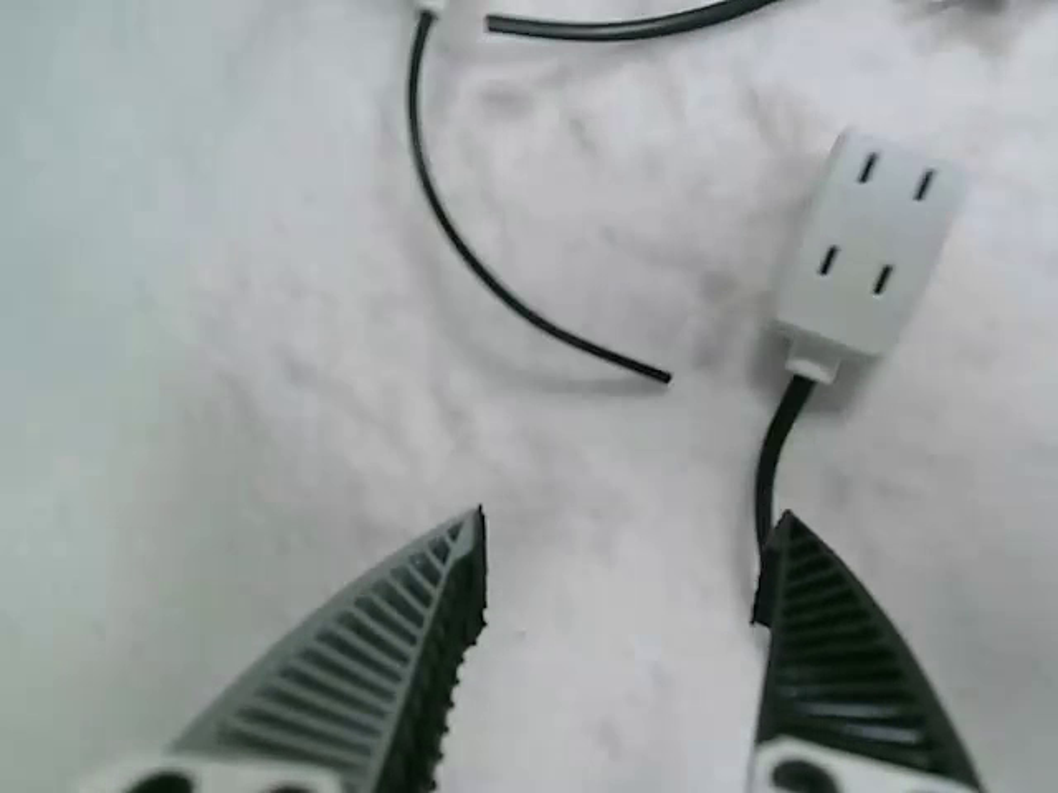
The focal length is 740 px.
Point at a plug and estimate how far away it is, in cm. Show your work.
Location: (853, 280)
Edge pixels: (810, 377), (908, 150)
Size in pixels = sqrt((908 - 810)^2 + (377 - 150)^2) = 247 px
Real size ≈ 5.4 cm
Distance = focal length * real size / size in pixels = 740 * 5.4 / 247 = 16.2 cm
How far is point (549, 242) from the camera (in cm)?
20.6
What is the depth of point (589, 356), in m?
0.201
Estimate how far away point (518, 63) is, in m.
0.210
